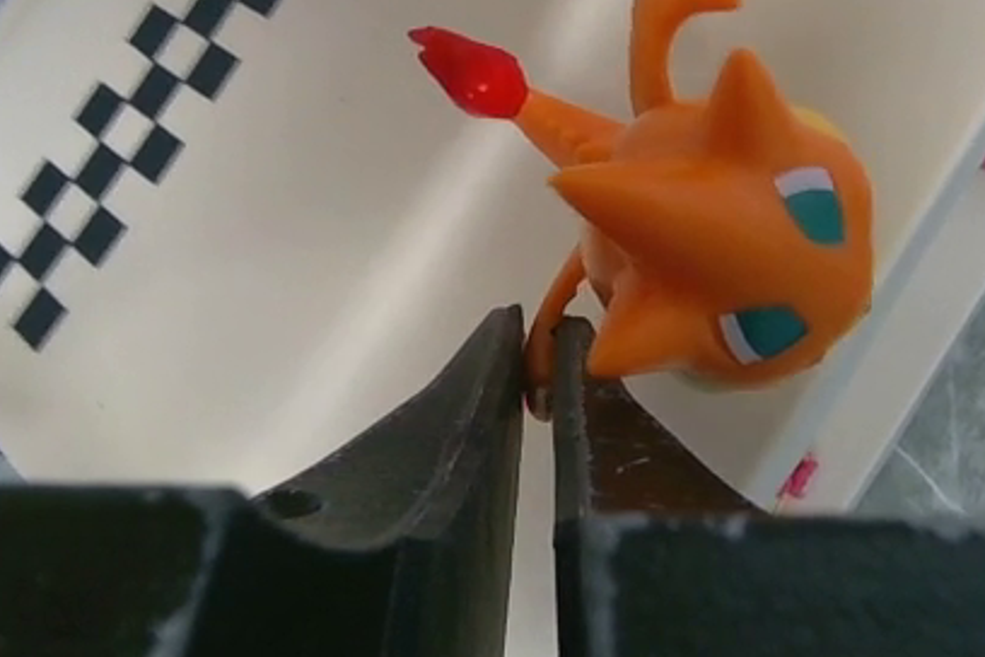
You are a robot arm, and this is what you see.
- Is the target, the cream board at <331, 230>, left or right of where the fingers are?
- Left.
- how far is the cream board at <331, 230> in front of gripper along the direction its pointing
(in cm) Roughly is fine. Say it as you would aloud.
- Five centimetres.
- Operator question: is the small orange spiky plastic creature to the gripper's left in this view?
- No.
